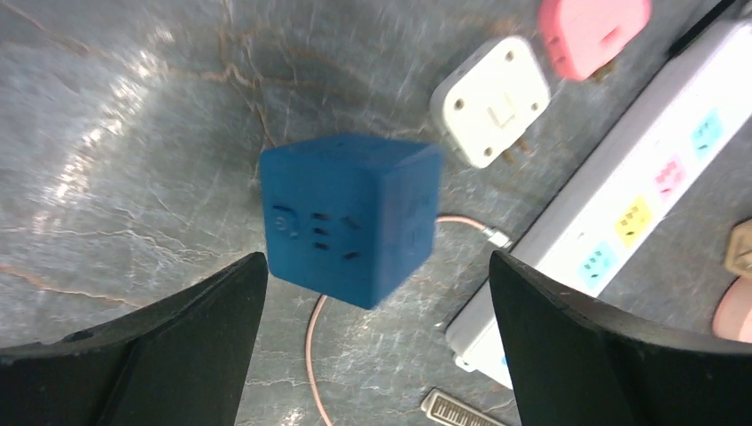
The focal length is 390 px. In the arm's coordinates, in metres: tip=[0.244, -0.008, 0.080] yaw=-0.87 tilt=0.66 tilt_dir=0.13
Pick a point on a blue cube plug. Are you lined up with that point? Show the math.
Blue cube plug: pixel (348, 184)
Going straight down, the gripper lands at: (377, 262)
Error right in the picture ~ -0.011 m
Error up in the picture ~ 0.032 m
Picture right, in the arm's axes = (cos(yaw), sin(yaw)) = (cos(-0.87), sin(-0.87)) = (0.645, -0.764)
Picture up, in the arm's axes = (-sin(yaw), cos(yaw)) = (0.764, 0.645)
Move = error right * picture right + error up * picture up = -0.011 * (0.645, -0.764) + 0.032 * (0.764, 0.645) = (0.017, 0.029) m
Target = tip + move = (0.244, -0.008) + (0.017, 0.029) = (0.261, 0.021) m
Length of the move = sqrt(0.017**2 + 0.029**2) = 0.034 m
Lined up (within 0.02 m)? 0.034 >= 0.02, so no
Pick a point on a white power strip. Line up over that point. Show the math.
White power strip: pixel (690, 111)
Going straight down, the gripper lands at: (377, 262)
Error right in the picture ~ 0.252 m
Error up in the picture ~ 0.045 m
Picture right, in the arm's axes = (cos(yaw), sin(yaw)) = (cos(-0.87), sin(-0.87)) = (0.645, -0.764)
Picture up, in the arm's axes = (-sin(yaw), cos(yaw)) = (0.764, 0.645)
Move = error right * picture right + error up * picture up = 0.252 * (0.645, -0.764) + 0.045 * (0.764, 0.645) = (0.197, -0.164) m
Target = tip + move = (0.244, -0.008) + (0.197, -0.164) = (0.441, -0.172) m
Length of the move = sqrt(0.197**2 + (-0.164)**2) = 0.256 m
Lined up to begin with (within 0.02 m)? 0.256 >= 0.02, so no
